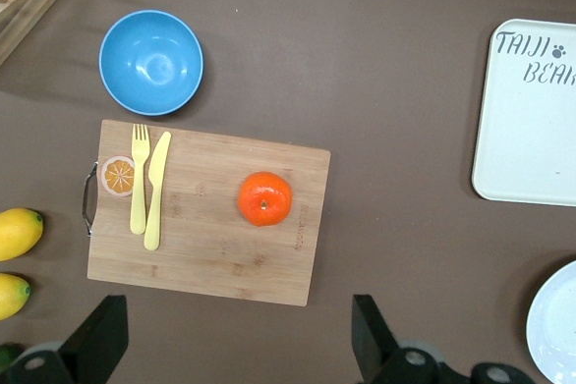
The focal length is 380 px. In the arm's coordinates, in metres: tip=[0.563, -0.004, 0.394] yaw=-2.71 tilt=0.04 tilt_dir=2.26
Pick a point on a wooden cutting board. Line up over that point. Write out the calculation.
Wooden cutting board: at (212, 253)
Spot straight below the gripper: (254, 168)
Error right in the picture: about -0.065 m
Error up in the picture: about -0.126 m
Picture right, in the arm's axes = (cos(yaw), sin(yaw)) = (cos(-2.71), sin(-2.71)) = (-0.908, -0.418)
Picture up, in the arm's axes = (-sin(yaw), cos(yaw)) = (0.418, -0.908)
Move = error right * picture right + error up * picture up = -0.065 * (-0.908, -0.418) + (-0.126) * (0.418, -0.908) = (0.006, 0.142) m
Target = tip + move = (0.563, -0.004) + (0.006, 0.142) = (0.569, 0.138) m
Length of the move = sqrt(0.006^2 + 0.142^2) = 0.142 m
Already lined up (within 0.02 m)? 0.142 >= 0.02, so no
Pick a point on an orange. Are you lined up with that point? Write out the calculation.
Orange: at (264, 199)
Spot straight below the gripper: (254, 168)
Error right in the picture: about 0.013 m
Error up in the picture: about -0.034 m
Picture right, in the arm's axes = (cos(yaw), sin(yaw)) = (cos(-2.71), sin(-2.71)) = (-0.908, -0.418)
Picture up, in the arm's axes = (-sin(yaw), cos(yaw)) = (0.418, -0.908)
Move = error right * picture right + error up * picture up = 0.013 * (-0.908, -0.418) + (-0.034) * (0.418, -0.908) = (-0.026, 0.025) m
Target = tip + move = (0.563, -0.004) + (-0.026, 0.025) = (0.537, 0.021) m
Length of the move = sqrt((-0.026)^2 + 0.025^2) = 0.036 m
Lined up (within 0.02 m)? 0.036 >= 0.02, so no
